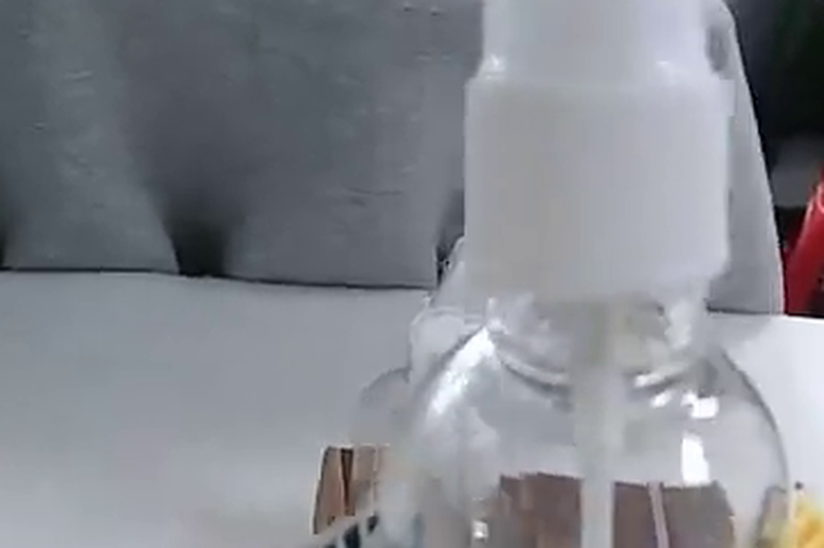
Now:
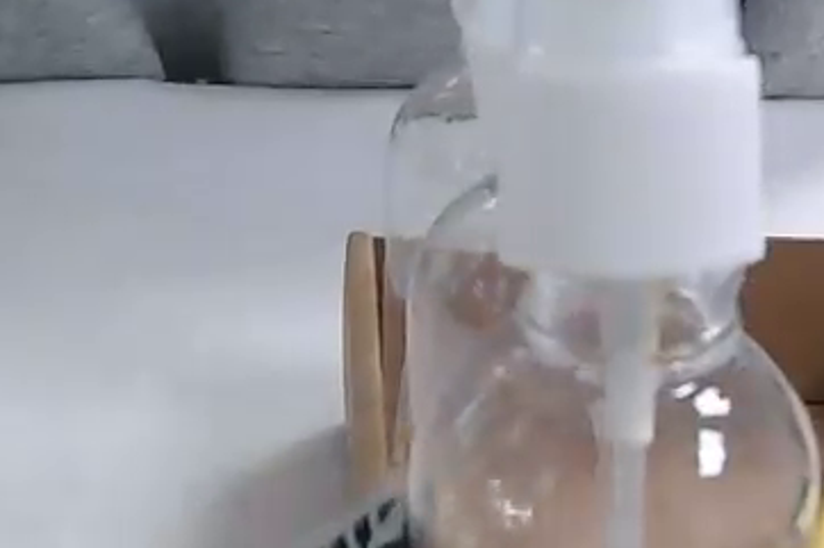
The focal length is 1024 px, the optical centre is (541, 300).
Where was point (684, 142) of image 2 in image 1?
moved
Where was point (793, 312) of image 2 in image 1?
hidden
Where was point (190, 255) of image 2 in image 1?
[201, 420]
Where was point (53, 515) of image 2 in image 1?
out of view
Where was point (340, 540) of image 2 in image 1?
on the gripper
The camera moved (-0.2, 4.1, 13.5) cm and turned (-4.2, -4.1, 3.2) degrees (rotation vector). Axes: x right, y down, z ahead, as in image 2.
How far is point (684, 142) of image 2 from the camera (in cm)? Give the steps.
Same point in image 1: it moved, so can't triangulate
Estimated depth ≈ 8.9 cm
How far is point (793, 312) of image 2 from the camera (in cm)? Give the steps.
Same point in image 1: hidden, so can't triangulate
Estimated depth ≈ 25.9 cm
